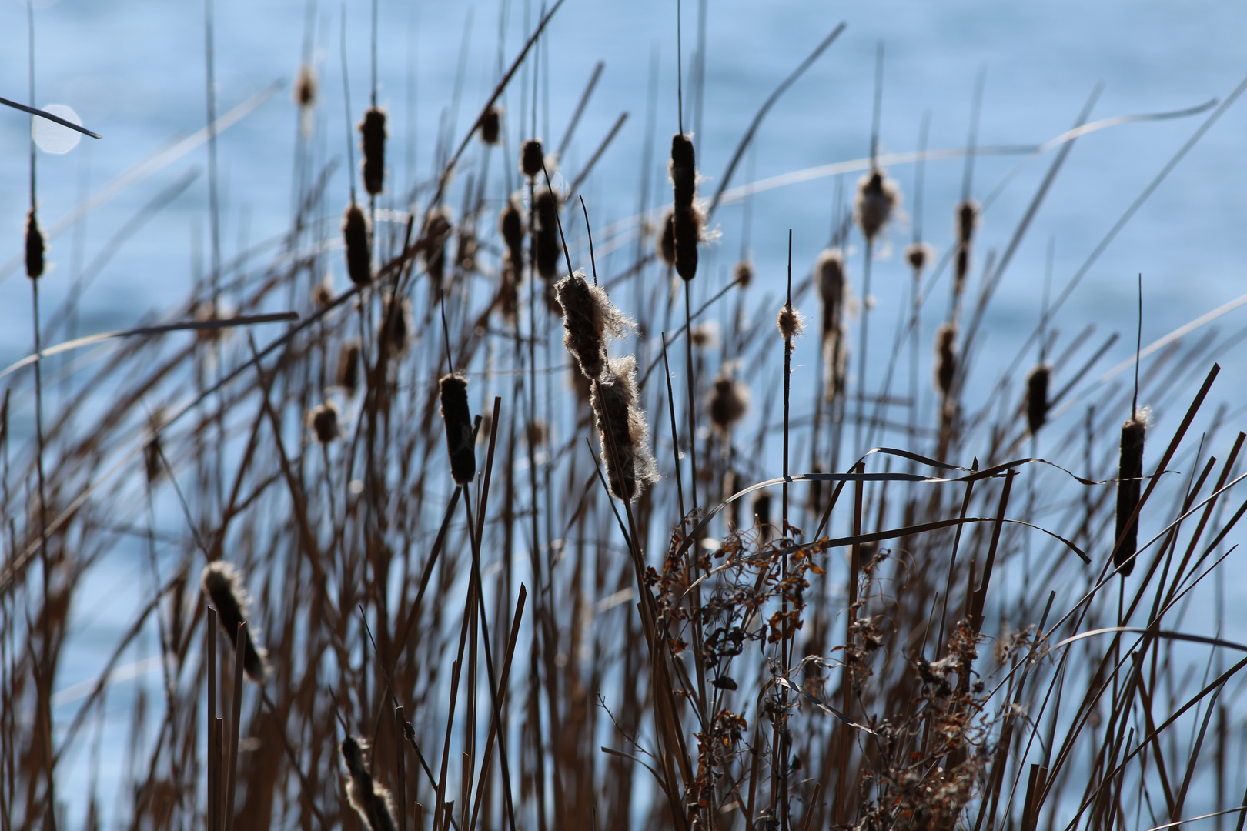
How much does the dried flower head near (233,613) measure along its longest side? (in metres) about 0.115 m
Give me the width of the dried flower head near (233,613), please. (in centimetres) about 2.7 cm
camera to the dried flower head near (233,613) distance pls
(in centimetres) about 149.1 cm
